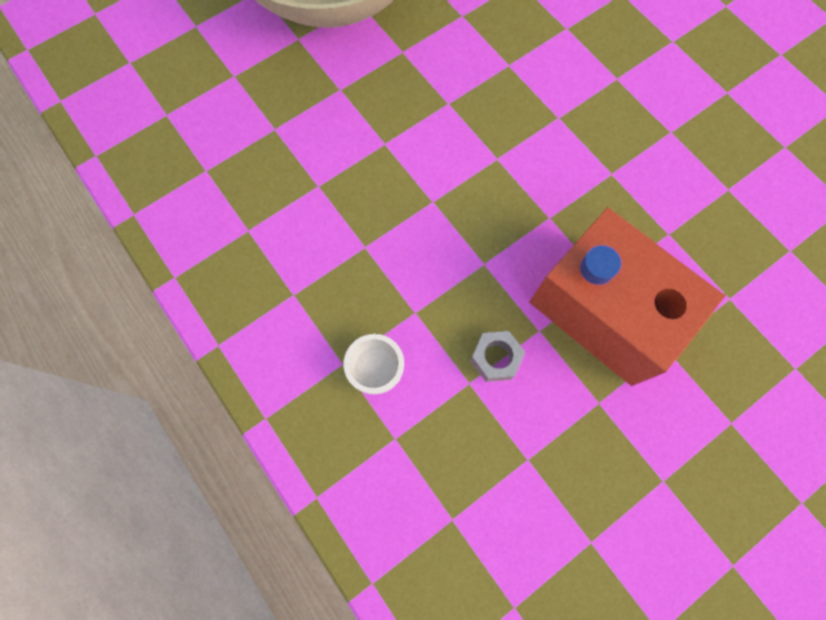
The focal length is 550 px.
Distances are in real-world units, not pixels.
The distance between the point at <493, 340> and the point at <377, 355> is 67 millimetres.
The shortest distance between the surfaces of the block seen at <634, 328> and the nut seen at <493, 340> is 26 millimetres.
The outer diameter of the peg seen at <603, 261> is 18 millimetres.
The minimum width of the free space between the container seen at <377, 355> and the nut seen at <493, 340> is 38 millimetres.
